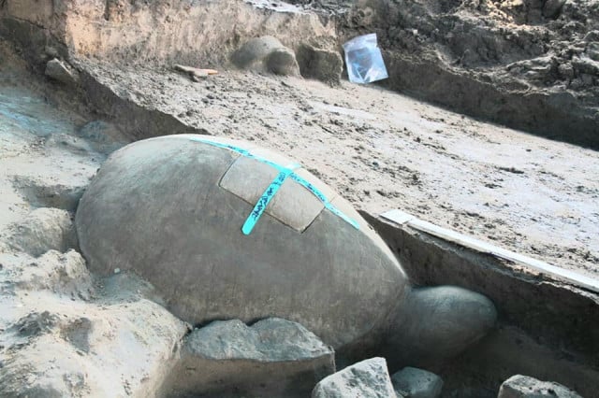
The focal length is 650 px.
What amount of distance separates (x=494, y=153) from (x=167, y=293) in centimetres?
306

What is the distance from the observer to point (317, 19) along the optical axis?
6.89 meters

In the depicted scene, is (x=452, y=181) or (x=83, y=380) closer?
(x=83, y=380)

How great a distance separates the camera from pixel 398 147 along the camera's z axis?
478 centimetres

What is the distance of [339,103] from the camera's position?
5.79 m

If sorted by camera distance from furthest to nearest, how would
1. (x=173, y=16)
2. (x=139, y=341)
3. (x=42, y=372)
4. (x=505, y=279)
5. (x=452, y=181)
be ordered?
1. (x=173, y=16)
2. (x=452, y=181)
3. (x=505, y=279)
4. (x=139, y=341)
5. (x=42, y=372)

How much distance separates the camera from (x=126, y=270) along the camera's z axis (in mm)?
3082

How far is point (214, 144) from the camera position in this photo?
3.38 metres

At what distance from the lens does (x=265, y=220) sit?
3107mm

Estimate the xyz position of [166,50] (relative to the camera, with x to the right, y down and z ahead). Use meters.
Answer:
(-1.11, -1.23, 5.44)

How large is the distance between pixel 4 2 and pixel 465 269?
12.3 feet

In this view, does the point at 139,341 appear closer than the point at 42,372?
No

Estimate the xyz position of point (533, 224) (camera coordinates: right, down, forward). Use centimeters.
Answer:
(133, 15, 373)

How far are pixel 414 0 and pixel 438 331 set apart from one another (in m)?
5.17

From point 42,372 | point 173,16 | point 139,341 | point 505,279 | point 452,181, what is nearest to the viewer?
point 42,372

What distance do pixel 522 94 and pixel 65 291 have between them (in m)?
4.85

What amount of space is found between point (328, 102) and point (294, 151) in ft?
5.27

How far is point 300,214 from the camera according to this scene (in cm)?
316

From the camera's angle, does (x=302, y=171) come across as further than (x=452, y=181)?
No

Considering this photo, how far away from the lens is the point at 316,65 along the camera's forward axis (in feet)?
21.7

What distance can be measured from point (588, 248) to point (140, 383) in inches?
94.2

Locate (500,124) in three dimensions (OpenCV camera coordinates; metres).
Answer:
(1.94, -0.72, 6.31)

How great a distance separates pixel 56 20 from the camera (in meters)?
4.68
